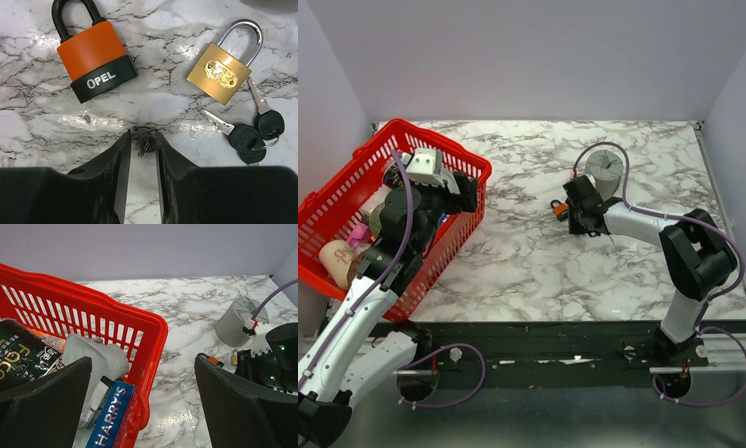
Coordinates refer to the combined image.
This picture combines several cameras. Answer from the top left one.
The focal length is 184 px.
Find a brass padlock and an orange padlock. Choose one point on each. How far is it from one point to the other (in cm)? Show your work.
Brass padlock: at (218, 72), depth ≈ 12.9 cm
Orange padlock: at (95, 61), depth ≈ 11.8 cm
Offset in the image plane ≈ 8.4 cm
Depth offset = 12.9 - 11.8 = 1.1 cm
Straight-line distance = √(offset in the image plane² + depth offset²) = √(8.4² + 1.1²) = 8.5 cm
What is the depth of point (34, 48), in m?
0.139
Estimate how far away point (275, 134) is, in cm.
14.7
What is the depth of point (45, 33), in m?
0.136
